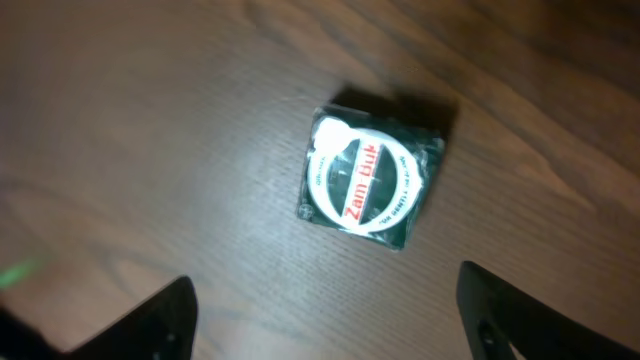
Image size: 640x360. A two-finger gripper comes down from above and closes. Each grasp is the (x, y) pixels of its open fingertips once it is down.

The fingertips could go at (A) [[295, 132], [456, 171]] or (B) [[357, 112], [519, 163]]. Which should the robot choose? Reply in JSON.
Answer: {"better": "A", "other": "finger_hits_object"}

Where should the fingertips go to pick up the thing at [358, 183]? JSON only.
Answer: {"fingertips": [[295, 148], [441, 193]]}

